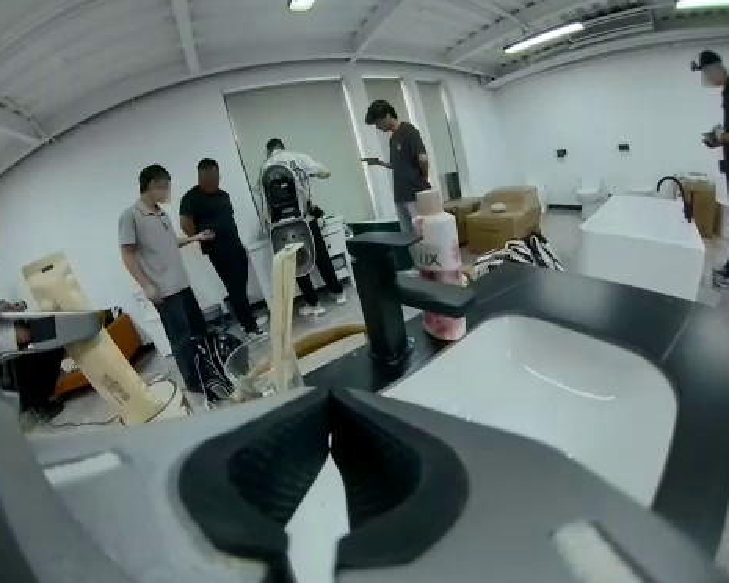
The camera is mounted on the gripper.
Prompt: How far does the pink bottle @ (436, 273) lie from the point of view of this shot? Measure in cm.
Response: Roughly 31.1 cm.

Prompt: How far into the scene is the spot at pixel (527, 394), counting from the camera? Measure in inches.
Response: Somewhere near 10.3 in.

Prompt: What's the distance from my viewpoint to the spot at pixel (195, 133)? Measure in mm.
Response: The spot at pixel (195, 133) sits about 1791 mm away.

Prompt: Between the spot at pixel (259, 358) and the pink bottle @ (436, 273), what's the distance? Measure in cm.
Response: My estimate is 25.2 cm.

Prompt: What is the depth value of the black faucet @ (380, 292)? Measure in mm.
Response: Somewhere near 293 mm.

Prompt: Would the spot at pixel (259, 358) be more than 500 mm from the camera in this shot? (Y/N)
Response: N.

